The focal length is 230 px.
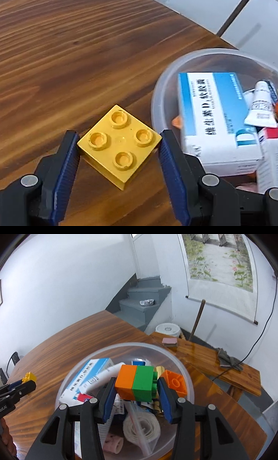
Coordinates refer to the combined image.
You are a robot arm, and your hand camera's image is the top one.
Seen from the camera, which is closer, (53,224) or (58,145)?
(53,224)

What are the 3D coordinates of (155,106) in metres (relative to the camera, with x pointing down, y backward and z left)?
(-0.006, -0.208, -0.015)

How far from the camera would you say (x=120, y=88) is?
0.26m

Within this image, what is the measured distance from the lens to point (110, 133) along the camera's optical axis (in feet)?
0.38

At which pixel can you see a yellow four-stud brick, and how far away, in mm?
(117, 151), 107 mm

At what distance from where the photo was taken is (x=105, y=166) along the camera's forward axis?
10.5cm

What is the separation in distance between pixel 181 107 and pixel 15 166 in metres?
0.16

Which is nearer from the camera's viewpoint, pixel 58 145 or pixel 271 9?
pixel 58 145

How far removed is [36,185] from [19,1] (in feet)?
1.44

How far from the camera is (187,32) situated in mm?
362

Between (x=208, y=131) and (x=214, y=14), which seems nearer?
(x=208, y=131)

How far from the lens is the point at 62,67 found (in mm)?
272

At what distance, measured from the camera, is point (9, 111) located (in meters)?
0.22

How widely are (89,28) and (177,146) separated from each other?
286mm

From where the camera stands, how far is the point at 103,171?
0.11m

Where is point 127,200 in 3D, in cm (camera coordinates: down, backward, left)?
(7.4, -18.4, 0.8)

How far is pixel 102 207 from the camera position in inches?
6.96

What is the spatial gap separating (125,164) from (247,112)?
0.14 m
